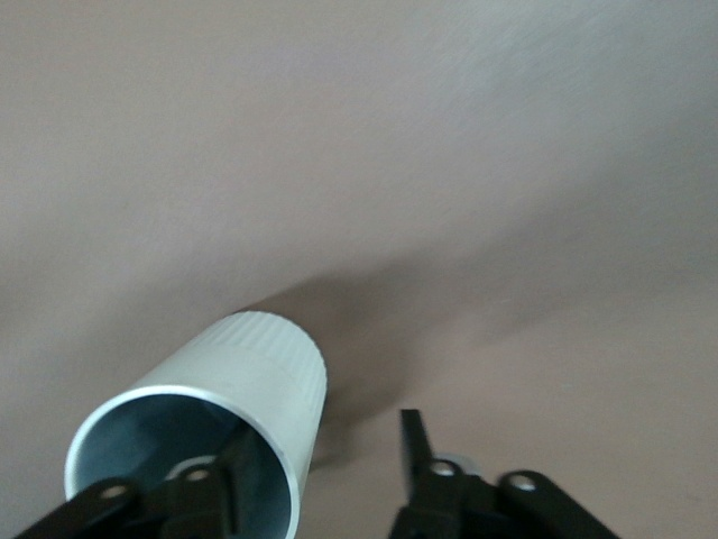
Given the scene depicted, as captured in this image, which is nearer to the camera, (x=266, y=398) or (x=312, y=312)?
(x=266, y=398)

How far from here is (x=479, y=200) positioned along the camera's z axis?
0.735 feet

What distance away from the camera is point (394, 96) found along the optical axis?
0.216m

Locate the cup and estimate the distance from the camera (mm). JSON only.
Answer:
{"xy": [226, 394], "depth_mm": 143}

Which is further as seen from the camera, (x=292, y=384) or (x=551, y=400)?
(x=551, y=400)

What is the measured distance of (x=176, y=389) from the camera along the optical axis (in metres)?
0.142

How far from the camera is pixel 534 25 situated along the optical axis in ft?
0.669

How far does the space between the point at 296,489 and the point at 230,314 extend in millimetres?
126

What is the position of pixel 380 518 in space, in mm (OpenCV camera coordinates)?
(12, 153, 267)

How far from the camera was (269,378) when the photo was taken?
0.549 ft

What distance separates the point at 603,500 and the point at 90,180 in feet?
1.135

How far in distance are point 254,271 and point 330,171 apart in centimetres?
6.8

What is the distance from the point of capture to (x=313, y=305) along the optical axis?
0.240 m

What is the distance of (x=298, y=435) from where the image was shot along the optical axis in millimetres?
156

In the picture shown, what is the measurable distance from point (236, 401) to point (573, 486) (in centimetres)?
21.5

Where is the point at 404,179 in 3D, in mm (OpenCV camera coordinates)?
(22, -48, 225)

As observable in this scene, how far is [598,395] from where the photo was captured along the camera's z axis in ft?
0.797

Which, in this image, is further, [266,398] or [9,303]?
[9,303]
